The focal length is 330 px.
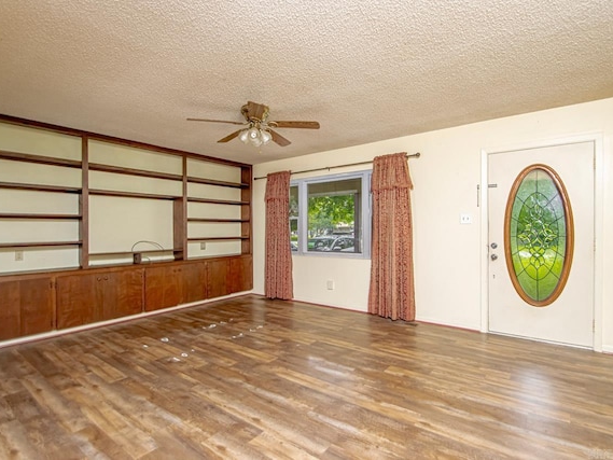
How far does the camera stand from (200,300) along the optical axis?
521 cm

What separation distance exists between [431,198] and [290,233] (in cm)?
231

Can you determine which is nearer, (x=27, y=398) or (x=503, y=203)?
(x=27, y=398)

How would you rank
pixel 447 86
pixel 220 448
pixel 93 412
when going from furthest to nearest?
1. pixel 447 86
2. pixel 93 412
3. pixel 220 448

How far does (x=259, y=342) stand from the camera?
351cm

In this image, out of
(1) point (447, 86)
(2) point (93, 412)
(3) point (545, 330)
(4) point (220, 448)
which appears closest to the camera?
(4) point (220, 448)

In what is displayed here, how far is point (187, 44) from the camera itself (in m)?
2.15

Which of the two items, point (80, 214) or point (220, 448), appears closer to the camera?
point (220, 448)

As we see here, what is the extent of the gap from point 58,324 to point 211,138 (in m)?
2.87

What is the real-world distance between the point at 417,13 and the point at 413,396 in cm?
247

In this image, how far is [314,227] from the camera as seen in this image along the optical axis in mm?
5449

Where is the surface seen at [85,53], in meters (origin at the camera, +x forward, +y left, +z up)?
(2.22, 1.52, 1.22)

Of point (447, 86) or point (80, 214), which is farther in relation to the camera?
point (80, 214)

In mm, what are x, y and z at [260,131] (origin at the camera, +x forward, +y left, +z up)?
(3074, 436, 918)

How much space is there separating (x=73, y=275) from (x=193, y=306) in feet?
5.80

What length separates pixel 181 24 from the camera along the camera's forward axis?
194 centimetres

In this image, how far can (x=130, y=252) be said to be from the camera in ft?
14.9

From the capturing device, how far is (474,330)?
12.8ft

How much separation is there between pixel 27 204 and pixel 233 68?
3.10 meters

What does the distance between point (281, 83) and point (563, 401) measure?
314 cm

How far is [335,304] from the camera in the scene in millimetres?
5089

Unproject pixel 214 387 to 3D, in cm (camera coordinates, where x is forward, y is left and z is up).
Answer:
(251, 70, -121)

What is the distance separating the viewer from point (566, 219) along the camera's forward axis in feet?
11.3
